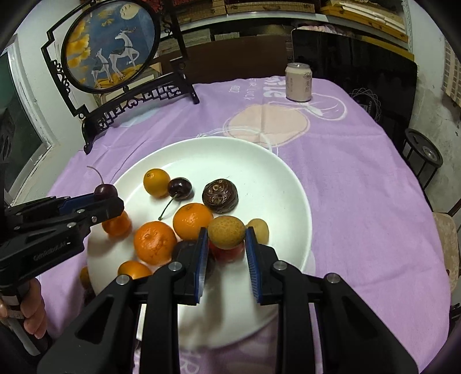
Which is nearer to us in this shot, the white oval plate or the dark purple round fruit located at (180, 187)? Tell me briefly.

The white oval plate is in front.

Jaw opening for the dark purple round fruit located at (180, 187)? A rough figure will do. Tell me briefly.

Somewhere near 0.03 metres.

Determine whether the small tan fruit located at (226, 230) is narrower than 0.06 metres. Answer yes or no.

Yes.

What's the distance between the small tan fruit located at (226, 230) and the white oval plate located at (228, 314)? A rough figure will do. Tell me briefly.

Estimated: 0.08 metres.

